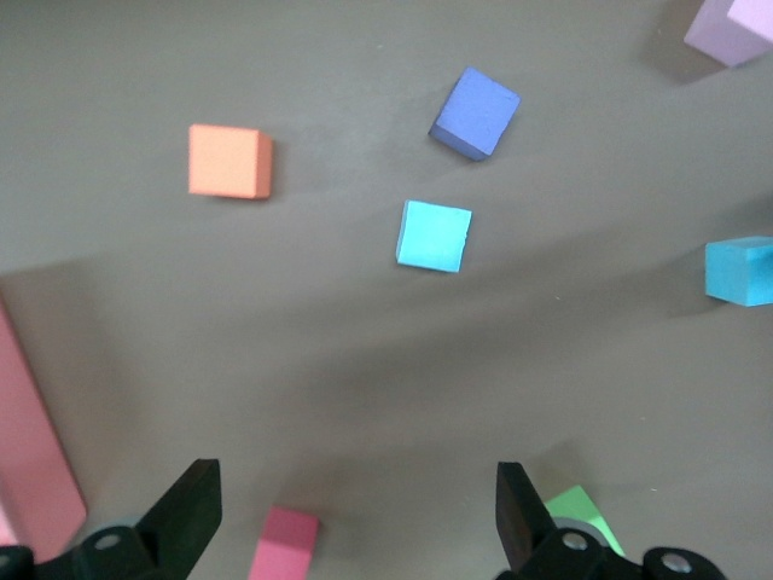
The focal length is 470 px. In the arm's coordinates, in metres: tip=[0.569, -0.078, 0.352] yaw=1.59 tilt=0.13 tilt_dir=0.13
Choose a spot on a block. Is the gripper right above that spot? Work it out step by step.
Block: pixel (478, 109)
Spot straight below the gripper: (375, 282)
Gap right in the image ≈ 0.097 m
Gap up in the image ≈ 0.167 m
Image right, in the arm's axes = (cos(yaw), sin(yaw)) = (cos(1.59), sin(1.59)) = (-0.019, 1.000)
Image up, in the arm's axes = (-sin(yaw), cos(yaw)) = (-1.000, -0.019)
Move = gap right × image right + gap up × image up = 0.097 × (-0.019, 1.000) + 0.167 × (-1.000, -0.019) = (-0.169, 0.094) m
New position = tip + move = (0.569, -0.078) + (-0.169, 0.094) = (0.400, 0.016) m
Distance to move = √((-0.169)² + 0.094²) = 0.193 m
Lined up (within 0.02 m)? 0.193 ≥ 0.02, so no
